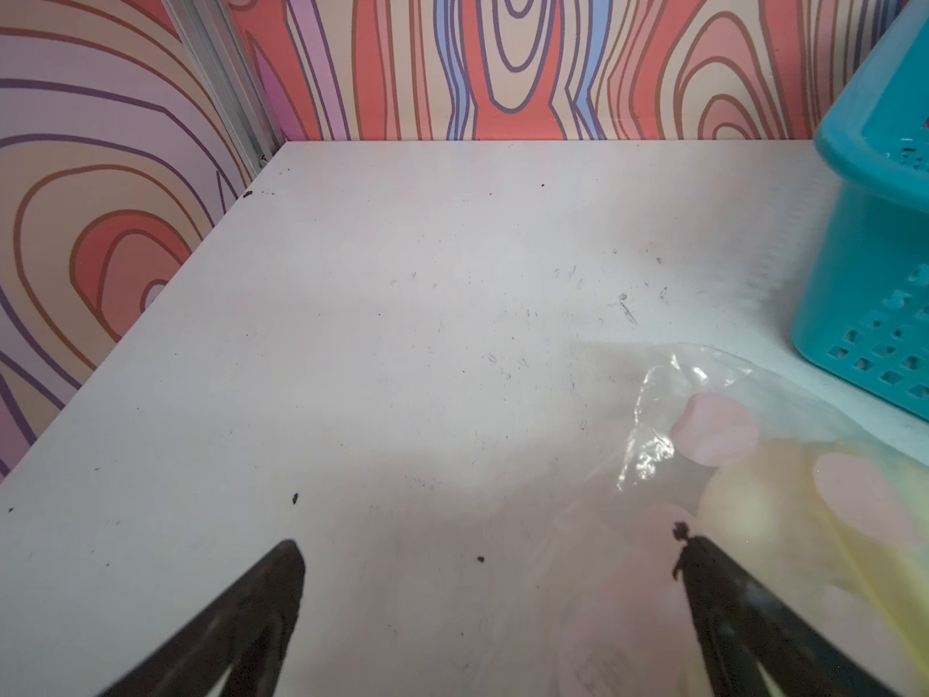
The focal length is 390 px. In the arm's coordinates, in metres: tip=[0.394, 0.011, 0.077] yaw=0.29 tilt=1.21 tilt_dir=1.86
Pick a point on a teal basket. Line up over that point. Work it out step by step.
Teal basket: pixel (921, 320)
Going straight down, the gripper lands at: (495, 619)
Offset right in the image ≈ 0.168 m
Offset up in the image ≈ 0.080 m
Image right, in the arm's axes = (cos(yaw), sin(yaw)) = (cos(0.29), sin(0.29)) = (0.958, 0.286)
Image up, in the arm's axes = (-sin(yaw), cos(yaw)) = (-0.286, 0.958)
Move = offset right × image right + offset up × image up = 0.168 × (0.958, 0.286) + 0.080 × (-0.286, 0.958) = (0.138, 0.125) m
New position = tip + move = (0.394, 0.011) + (0.138, 0.125) = (0.532, 0.136) m
Distance to move = √(0.138² + 0.125²) = 0.186 m
Lined up before moving (within 0.02 m)? 0.186 ≥ 0.02, so no
